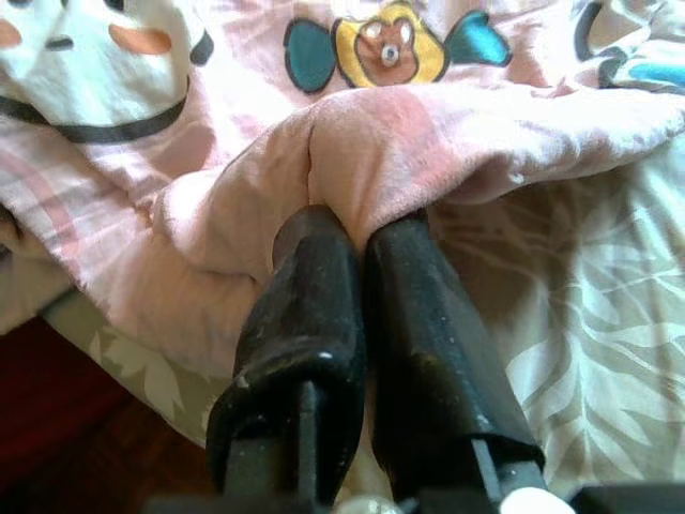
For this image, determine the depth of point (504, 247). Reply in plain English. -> In camera coordinates, point (504, 247) has a depth of 19.6 cm.
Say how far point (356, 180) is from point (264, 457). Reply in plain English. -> The distance separating point (356, 180) and point (264, 457) is roughly 4.8 cm.
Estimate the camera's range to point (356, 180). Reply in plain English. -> Along the camera's viewing axis, point (356, 180) is 7.6 cm out.
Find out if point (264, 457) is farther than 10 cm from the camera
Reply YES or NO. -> NO.
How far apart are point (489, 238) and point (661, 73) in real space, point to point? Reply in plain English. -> The real-world distance between point (489, 238) and point (661, 73) is approximately 12.9 cm.
